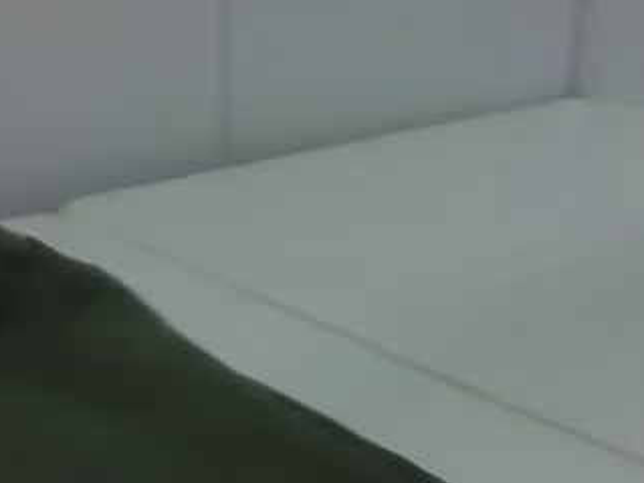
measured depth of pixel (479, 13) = 114.8 cm.
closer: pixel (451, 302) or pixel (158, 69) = Pixel (451, 302).
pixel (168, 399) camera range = 52.8 cm.
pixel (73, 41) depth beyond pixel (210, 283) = 18.8 cm.
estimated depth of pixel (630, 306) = 67.9 cm.
